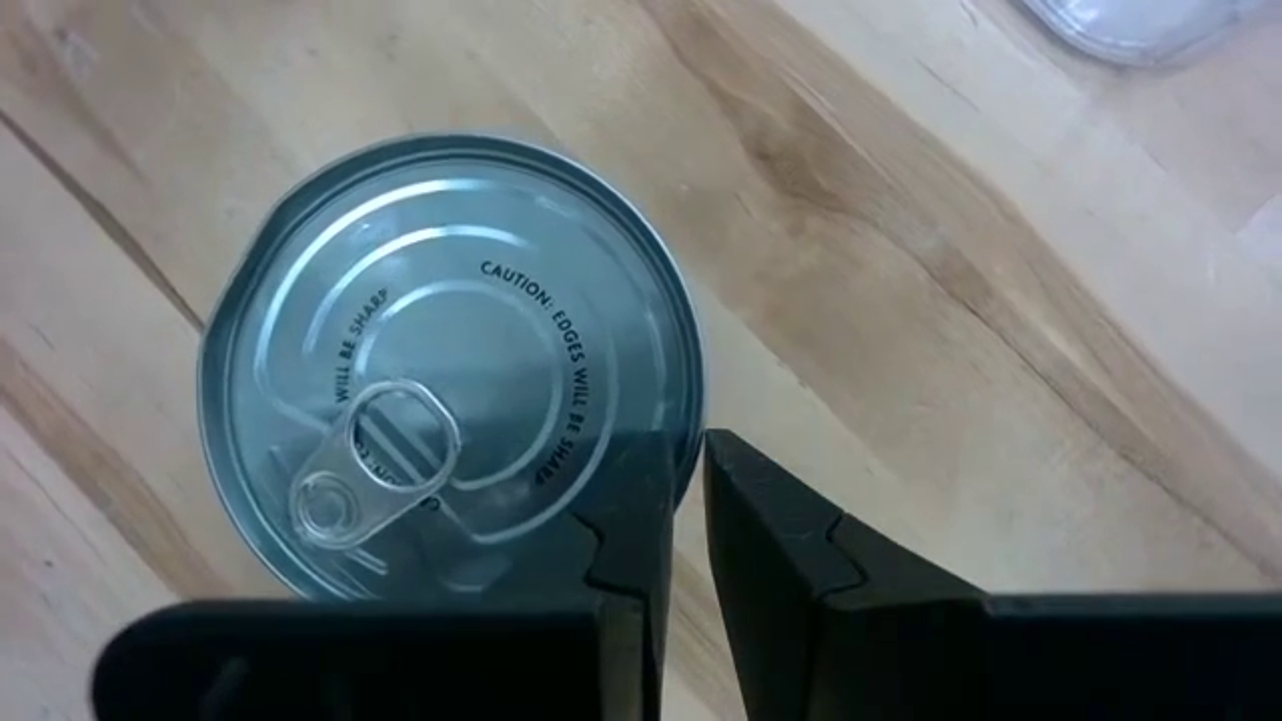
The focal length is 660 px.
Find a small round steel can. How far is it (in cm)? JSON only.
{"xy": [451, 333], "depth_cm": 12.7}
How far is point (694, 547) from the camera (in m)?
0.141
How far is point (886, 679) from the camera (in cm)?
4.6
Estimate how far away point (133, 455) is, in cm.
14.5
